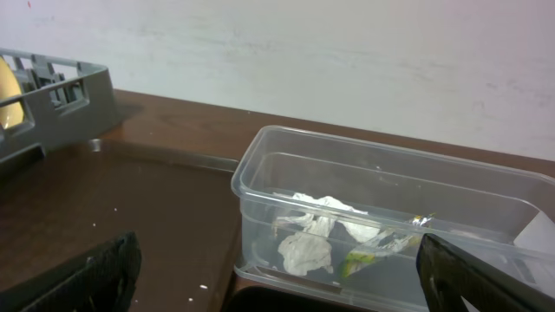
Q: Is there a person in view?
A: No, no person is visible.
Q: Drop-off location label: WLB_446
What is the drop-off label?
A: WLB_446
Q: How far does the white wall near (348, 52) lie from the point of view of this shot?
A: Roughly 53.8 cm.
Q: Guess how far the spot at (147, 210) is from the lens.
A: Roughly 33.2 cm.
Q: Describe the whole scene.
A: A dark brown tabletop stands in front of a plain white wall. A clear plastic container on the right holds crumpled whitish items and something yellow-green, while a grey rack-like object with something yellow in it is partly visible at the left. Dark gripper fingers show at the bottom corners.
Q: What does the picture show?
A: A clear plastic bin with a few crumpled pale items inside sits on a dark brown surface, with part of a grey rack at the left and dark gripper fingers at the bottom.
